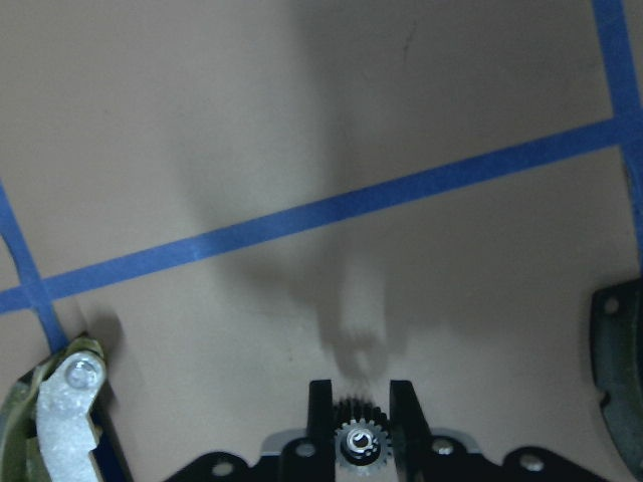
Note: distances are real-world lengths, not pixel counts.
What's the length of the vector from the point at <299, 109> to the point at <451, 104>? Somewhere around 5.6 cm.
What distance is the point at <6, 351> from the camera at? About 20.1 cm from the camera.
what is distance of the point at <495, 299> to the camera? Estimated at 18.6 cm.
